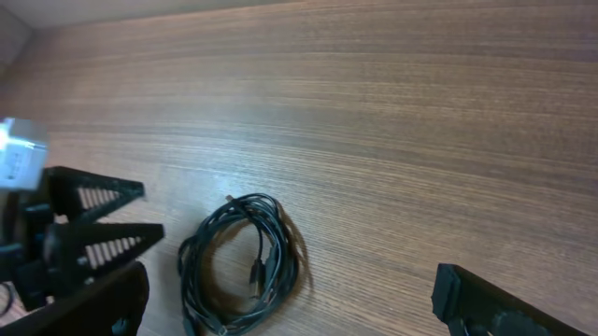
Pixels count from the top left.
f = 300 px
So is the small plug at x=258, y=271 left of the fingers, or right of them? Left.
How far should the end effector advance along its axis to be level with the small plug at x=258, y=271? Use inches. Approx. 5.6 inches.
